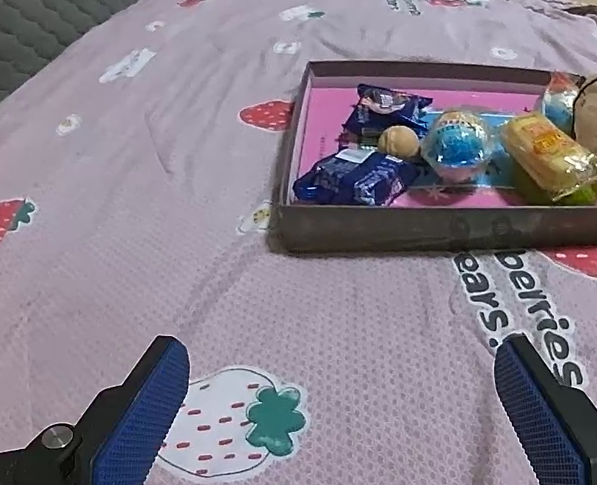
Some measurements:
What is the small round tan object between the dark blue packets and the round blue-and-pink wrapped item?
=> It looks like a walnut or a small tan ball.
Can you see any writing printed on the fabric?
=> Yes, there is dark lettering printed on the fabric.
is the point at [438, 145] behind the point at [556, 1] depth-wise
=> no
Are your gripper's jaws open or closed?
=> My gripper's jaws are open, with a wide gap between them.
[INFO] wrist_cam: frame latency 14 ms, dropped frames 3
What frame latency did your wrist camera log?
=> 14 ms
